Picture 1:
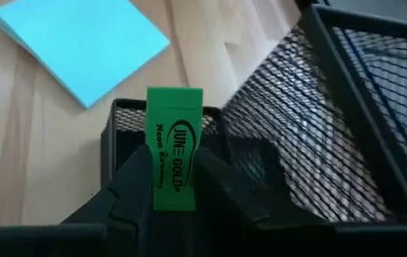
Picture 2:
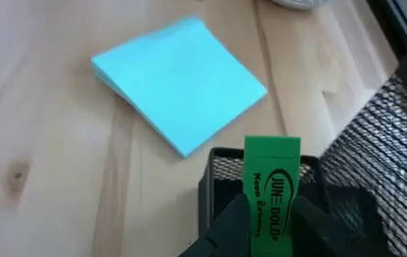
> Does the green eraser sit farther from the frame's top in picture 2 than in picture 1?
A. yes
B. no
A.
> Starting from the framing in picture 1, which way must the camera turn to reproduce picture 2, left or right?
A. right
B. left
B.
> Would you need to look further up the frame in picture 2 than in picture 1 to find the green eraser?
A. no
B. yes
A.
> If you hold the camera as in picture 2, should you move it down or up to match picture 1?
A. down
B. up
A.
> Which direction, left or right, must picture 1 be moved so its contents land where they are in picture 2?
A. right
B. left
A.
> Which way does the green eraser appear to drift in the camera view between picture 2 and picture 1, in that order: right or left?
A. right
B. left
B.
